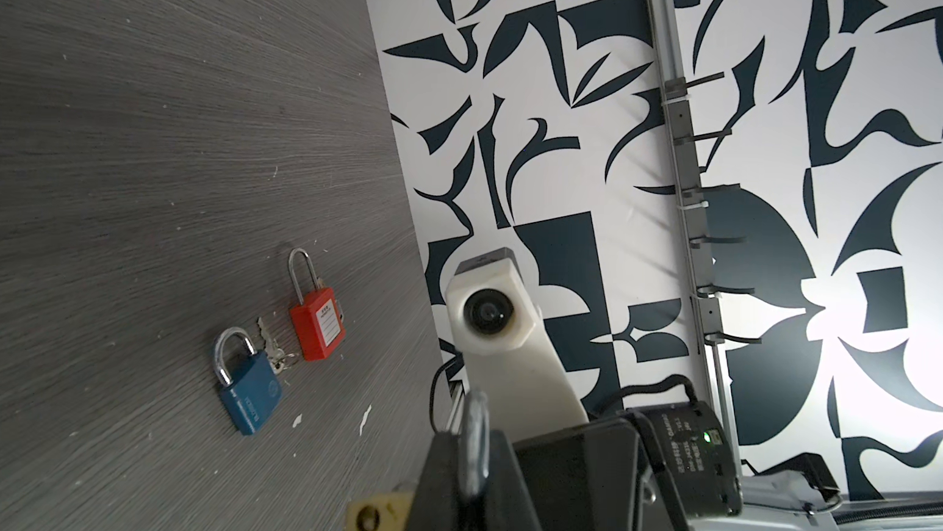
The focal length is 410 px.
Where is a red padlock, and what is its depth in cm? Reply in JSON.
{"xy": [318, 324], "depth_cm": 33.8}
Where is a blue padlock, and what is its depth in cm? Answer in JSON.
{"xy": [249, 393], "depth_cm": 26.3}
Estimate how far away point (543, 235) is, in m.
0.715
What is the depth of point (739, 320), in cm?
67.5
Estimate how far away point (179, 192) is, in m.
0.254
